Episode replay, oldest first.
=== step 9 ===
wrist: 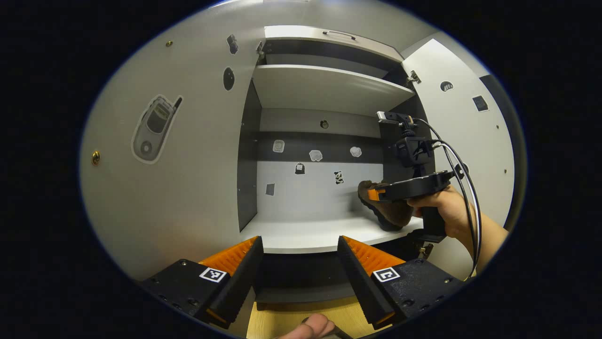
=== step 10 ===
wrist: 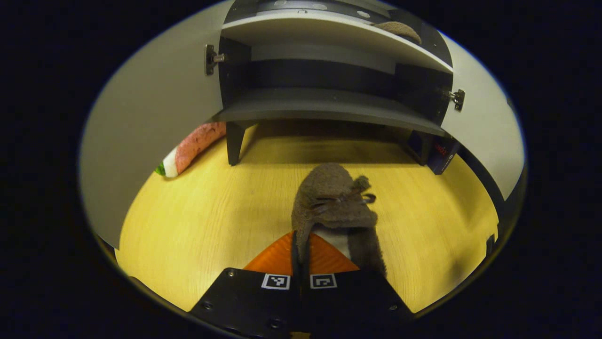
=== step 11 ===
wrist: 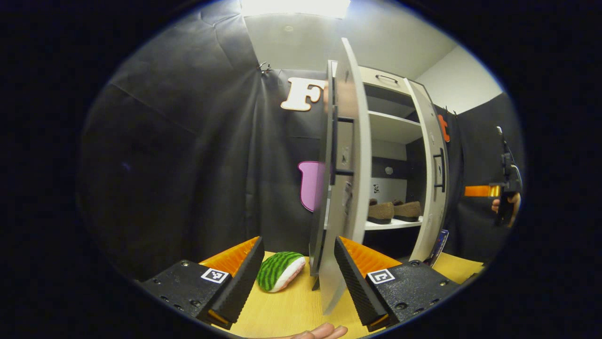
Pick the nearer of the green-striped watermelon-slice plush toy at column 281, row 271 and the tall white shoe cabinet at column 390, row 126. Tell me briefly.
The green-striped watermelon-slice plush toy is nearer.
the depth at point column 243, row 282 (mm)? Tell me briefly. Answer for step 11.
Roughly 69 millimeters from the viewpoint.
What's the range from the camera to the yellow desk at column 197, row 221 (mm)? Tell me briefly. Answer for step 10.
Somewhere near 188 millimeters.
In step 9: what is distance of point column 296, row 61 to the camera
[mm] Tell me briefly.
Roughly 429 millimeters.
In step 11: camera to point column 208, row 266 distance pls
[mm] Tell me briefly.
I'd say 72 millimeters.
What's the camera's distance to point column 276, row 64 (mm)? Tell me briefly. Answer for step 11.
Estimated at 930 millimeters.
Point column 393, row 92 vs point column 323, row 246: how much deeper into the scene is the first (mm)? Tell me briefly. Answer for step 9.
Depth difference is 109 millimeters.
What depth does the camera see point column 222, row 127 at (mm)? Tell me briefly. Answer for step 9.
About 175 millimeters from the camera.
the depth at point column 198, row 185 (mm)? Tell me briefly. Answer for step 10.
It's 246 millimeters away.
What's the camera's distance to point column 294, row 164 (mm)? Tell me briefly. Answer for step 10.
Around 297 millimeters.
